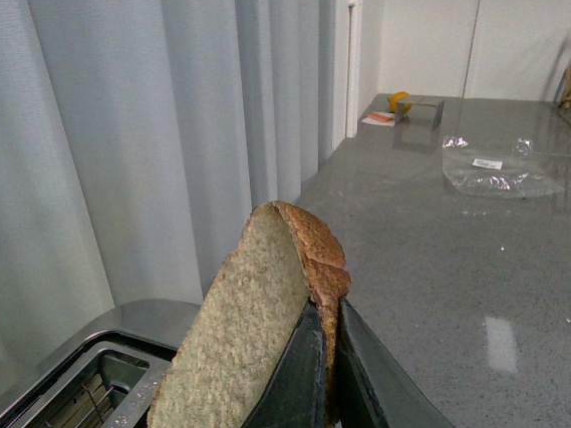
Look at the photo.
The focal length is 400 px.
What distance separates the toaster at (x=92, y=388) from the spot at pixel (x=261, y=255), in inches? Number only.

7.3

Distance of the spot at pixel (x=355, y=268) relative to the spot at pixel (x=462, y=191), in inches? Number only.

13.5

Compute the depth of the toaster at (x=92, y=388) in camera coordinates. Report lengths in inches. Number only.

9.4

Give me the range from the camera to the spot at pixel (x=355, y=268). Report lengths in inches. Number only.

23.0

